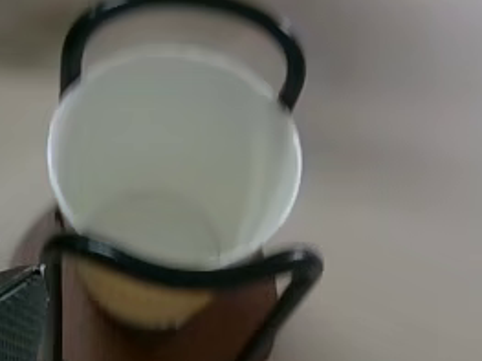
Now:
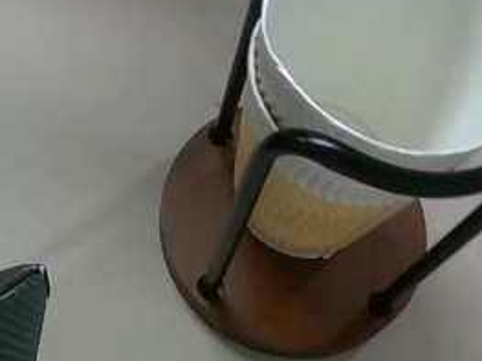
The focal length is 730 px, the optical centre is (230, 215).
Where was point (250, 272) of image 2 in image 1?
[100, 353]
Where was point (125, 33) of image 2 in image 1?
out of view
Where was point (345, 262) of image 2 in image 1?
[199, 336]
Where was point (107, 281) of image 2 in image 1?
out of view
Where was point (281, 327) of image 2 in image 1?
out of view
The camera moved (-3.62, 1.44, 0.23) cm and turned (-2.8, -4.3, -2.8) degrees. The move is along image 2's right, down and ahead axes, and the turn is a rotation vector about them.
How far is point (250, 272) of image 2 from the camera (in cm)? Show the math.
In image 1: (100, 353)
Lens distortion: small
With the camera's turn undone = (100, 353) rotated by (2.8, 4.3, 2.8) degrees = (151, 310)
Disparity in x = 151 - 250 = -99 px
Pixels from centre = 151 - 230 = -79 px
Depth = (focal length * move right - pixels from centre * move ahead) / disparity = (730 * (-3.62) - (-79) * 0.23) / (-99) = (-2642.6 - (-18.17)) / (-99) = -2624.43 / (-99) = 26.5 cm
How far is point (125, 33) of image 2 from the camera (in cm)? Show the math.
In image 1: out of view, so can't triangulate
Estimated depth: about 31.0 cm
